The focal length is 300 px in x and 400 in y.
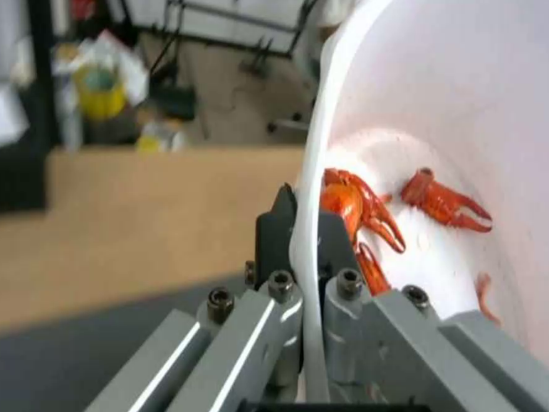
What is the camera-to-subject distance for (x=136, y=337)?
40.1 cm

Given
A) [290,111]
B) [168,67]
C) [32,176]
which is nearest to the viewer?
[32,176]

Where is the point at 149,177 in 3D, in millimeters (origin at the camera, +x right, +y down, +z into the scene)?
(-243, -42, 576)

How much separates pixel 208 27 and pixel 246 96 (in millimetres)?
694

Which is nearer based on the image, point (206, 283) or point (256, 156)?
point (206, 283)

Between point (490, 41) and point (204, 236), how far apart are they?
45.8 cm

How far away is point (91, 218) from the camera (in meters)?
0.478

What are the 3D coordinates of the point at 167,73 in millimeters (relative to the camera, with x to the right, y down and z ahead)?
(-761, -708, 2123)

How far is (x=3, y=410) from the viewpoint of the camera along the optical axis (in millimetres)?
309

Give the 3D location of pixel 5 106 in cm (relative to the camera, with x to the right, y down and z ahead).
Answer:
(-37.5, -10.4, 40.5)

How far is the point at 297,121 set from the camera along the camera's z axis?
2.578m

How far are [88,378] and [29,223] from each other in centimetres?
21.1

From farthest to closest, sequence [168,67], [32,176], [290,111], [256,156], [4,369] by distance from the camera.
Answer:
1. [290,111]
2. [168,67]
3. [256,156]
4. [32,176]
5. [4,369]

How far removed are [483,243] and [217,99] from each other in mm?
2331

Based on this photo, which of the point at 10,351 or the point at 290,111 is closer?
the point at 10,351

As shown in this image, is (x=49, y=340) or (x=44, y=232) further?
(x=44, y=232)

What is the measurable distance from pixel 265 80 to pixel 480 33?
9.255 feet

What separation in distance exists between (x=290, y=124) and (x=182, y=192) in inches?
76.34

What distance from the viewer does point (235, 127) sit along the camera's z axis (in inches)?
88.60

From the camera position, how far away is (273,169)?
29.02 inches

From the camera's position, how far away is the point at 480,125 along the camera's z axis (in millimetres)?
215

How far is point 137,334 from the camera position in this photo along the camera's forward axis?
404 mm

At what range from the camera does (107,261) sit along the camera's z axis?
0.446 meters
